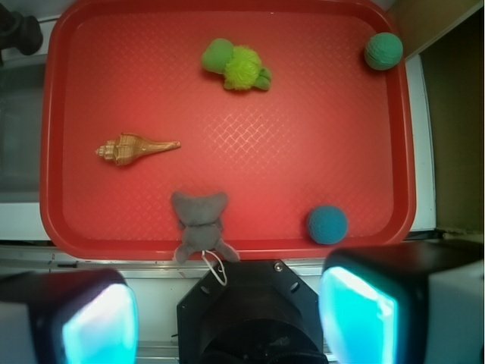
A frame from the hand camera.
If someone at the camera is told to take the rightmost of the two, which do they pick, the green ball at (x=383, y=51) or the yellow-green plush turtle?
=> the green ball
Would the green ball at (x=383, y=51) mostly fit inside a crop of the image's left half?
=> no
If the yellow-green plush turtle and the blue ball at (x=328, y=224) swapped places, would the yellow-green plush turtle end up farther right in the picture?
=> yes
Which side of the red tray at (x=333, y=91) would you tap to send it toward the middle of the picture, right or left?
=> right
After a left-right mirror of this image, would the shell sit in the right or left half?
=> right
